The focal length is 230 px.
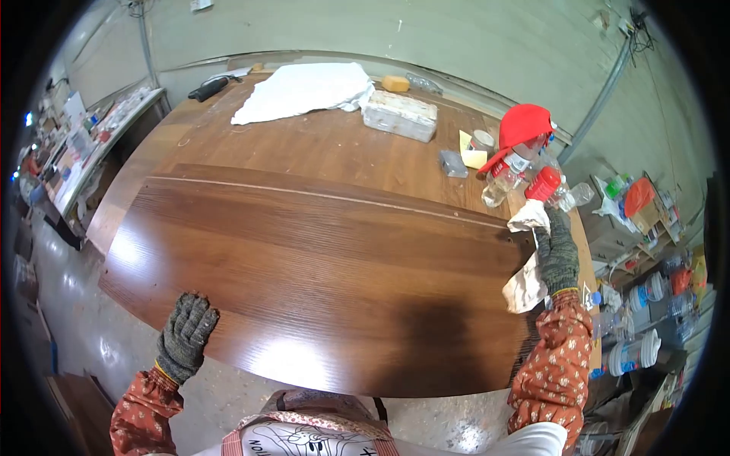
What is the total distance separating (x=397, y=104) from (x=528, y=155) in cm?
43.5

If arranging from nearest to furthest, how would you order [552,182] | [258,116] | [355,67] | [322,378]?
1. [322,378]
2. [552,182]
3. [258,116]
4. [355,67]

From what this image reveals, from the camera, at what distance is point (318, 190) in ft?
1.456

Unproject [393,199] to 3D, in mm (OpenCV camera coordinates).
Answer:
(53, -63, 456)

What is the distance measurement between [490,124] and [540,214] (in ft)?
2.616

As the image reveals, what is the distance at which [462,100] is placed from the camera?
0.979m

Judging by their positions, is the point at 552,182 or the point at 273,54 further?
the point at 273,54

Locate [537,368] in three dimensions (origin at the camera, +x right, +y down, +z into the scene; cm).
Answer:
(26.1, 21.0, 23.9)

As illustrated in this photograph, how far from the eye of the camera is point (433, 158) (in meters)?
0.704

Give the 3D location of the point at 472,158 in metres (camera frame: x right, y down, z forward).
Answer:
(0.346, -0.242, 0.686)

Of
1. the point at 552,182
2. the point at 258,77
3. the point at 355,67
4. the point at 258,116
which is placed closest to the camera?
the point at 552,182

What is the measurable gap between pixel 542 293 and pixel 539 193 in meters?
0.435

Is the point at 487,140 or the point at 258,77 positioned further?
the point at 258,77

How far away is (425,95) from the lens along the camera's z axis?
0.962m

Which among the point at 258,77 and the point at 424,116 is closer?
the point at 424,116

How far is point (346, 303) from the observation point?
0.340m

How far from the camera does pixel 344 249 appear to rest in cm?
38.4

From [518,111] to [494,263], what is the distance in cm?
41.3

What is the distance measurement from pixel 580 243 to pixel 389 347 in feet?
2.866

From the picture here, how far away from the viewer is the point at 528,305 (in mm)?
350

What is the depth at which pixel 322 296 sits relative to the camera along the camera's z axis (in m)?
0.343

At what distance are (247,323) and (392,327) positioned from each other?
0.223 m

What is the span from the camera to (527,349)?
12.70 inches
